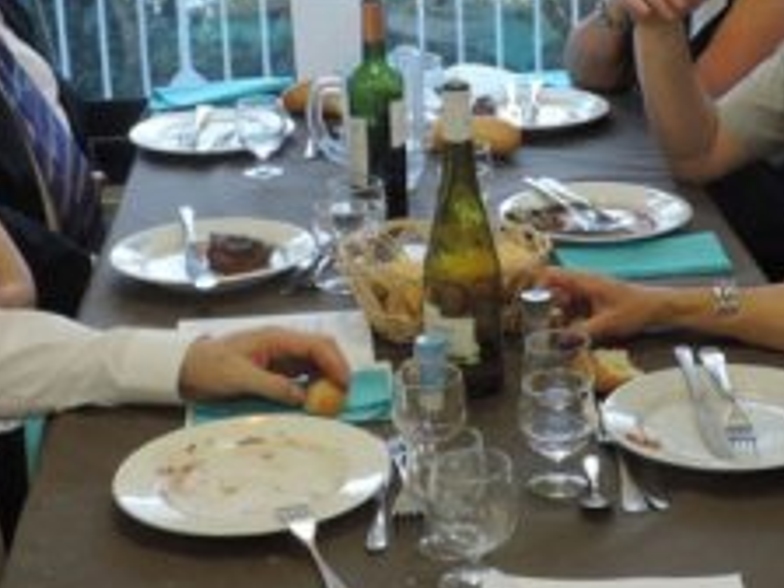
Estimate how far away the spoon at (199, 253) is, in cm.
198.2
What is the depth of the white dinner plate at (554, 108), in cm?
269.5
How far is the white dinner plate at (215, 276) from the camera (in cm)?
203.3
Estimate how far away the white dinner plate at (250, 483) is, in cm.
140.3
